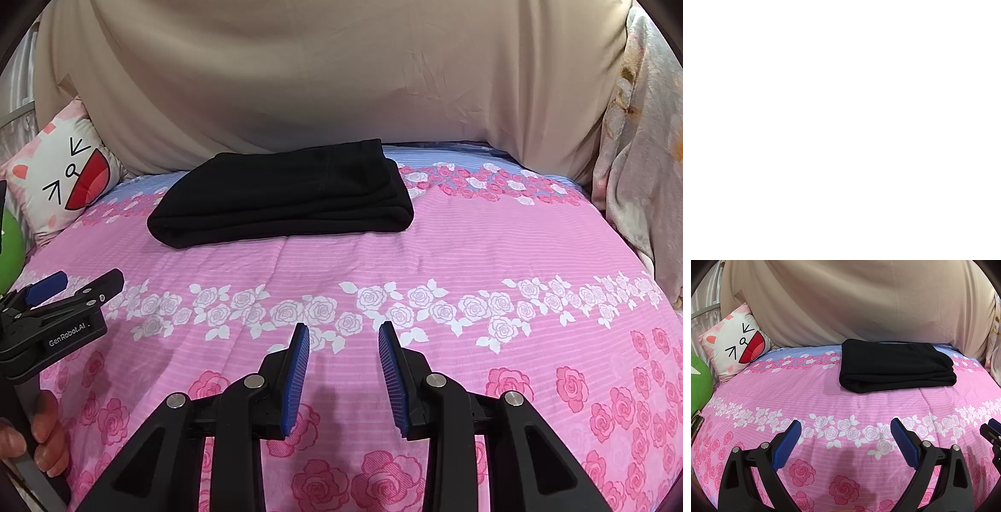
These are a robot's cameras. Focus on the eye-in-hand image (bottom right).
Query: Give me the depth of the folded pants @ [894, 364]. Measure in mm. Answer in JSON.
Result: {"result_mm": 220}
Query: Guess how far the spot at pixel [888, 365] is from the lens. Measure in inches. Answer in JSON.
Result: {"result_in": 8.6}
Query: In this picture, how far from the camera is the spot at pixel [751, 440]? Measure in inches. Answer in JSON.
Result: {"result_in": 5.8}
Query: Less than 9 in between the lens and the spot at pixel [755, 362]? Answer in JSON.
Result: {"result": false}
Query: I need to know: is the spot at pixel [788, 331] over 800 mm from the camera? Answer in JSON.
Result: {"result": false}
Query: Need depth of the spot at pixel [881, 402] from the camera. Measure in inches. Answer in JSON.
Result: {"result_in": 8.1}
